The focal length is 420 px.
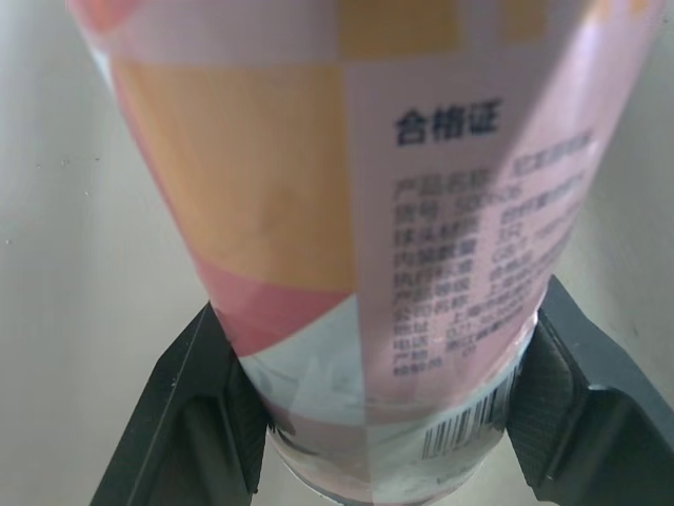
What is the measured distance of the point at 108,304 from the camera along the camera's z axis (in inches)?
4.86

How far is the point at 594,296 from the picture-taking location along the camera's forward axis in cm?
11.6

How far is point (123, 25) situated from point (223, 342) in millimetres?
44

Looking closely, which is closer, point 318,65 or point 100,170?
point 318,65

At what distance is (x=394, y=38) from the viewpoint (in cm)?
3.7

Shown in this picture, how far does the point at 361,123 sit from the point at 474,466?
6.6 centimetres

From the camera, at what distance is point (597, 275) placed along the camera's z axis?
118 mm

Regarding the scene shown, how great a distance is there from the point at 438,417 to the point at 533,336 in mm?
19

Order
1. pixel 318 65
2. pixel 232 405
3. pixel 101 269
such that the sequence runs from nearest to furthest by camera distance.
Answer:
pixel 318 65 < pixel 232 405 < pixel 101 269

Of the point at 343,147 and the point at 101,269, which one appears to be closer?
the point at 343,147

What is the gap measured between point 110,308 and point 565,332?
0.12 m

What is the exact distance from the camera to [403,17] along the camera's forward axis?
36 millimetres

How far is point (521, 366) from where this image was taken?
0.07 m

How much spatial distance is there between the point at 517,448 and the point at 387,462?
0.078 ft

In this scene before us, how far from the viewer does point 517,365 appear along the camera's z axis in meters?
0.06

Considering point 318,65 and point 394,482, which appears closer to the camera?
point 318,65

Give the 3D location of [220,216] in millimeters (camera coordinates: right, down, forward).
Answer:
(-15, -4, 52)

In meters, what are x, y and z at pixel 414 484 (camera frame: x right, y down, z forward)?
(0.013, 0.039, 0.069)

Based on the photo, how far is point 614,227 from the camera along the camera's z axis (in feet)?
0.40

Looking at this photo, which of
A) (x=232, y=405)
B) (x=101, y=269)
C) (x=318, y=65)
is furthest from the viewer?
(x=101, y=269)

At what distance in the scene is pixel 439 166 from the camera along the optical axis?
44 mm

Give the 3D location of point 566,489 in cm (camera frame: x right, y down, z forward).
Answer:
(3.4, 3.6, 6.2)

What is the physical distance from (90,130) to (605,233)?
0.559 feet
